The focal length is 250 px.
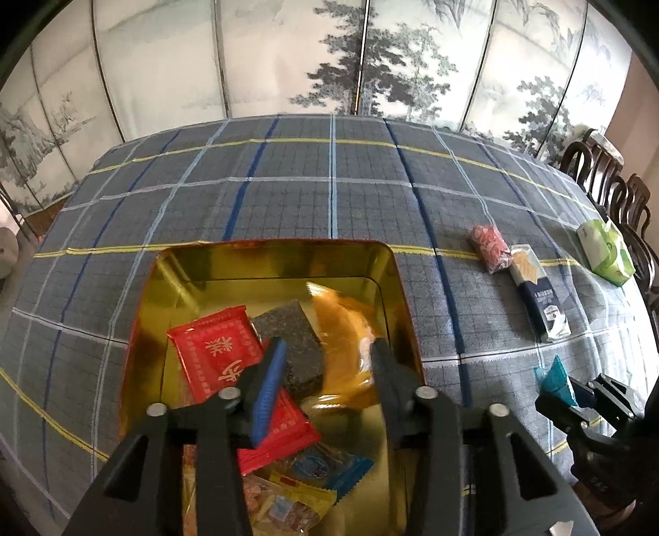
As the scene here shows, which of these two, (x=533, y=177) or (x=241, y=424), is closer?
(x=241, y=424)

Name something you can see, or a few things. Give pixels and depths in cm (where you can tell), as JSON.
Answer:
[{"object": "dark bar", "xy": [293, 334], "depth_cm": 15.6}, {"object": "orange packet", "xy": [346, 351], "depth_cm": 13.6}, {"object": "green tissue pack", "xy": [606, 252]}, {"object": "red packet", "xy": [214, 355], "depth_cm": 14.0}, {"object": "plaid tablecloth", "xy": [330, 198], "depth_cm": 27.0}]

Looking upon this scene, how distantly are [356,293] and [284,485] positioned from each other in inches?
6.00

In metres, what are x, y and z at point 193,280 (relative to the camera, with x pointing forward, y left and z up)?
(0.193, 0.114, 0.000)

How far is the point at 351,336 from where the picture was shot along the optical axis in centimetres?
13.8

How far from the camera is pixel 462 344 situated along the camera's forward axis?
0.185 m

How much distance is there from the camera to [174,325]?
176 mm

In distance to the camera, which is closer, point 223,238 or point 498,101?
point 223,238

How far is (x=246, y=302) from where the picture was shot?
0.196m

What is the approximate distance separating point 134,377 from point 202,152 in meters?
0.349

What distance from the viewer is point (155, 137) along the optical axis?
38.4 centimetres

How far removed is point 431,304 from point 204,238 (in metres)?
0.224

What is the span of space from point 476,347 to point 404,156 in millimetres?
288

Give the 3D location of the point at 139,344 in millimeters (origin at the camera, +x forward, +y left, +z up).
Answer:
(129, 124, -42)

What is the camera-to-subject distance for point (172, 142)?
362 mm

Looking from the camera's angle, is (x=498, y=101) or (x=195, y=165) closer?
(x=195, y=165)

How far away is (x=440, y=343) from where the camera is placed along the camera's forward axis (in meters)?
0.186

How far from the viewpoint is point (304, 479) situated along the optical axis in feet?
0.382
